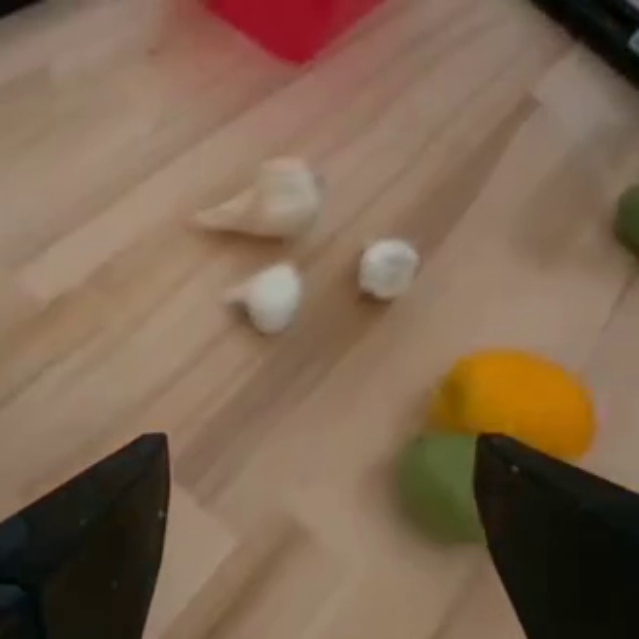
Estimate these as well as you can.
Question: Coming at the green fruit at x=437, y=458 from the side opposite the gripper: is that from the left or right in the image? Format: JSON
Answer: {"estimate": "right"}

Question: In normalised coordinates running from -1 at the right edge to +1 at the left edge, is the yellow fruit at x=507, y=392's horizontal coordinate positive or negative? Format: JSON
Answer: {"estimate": "negative"}

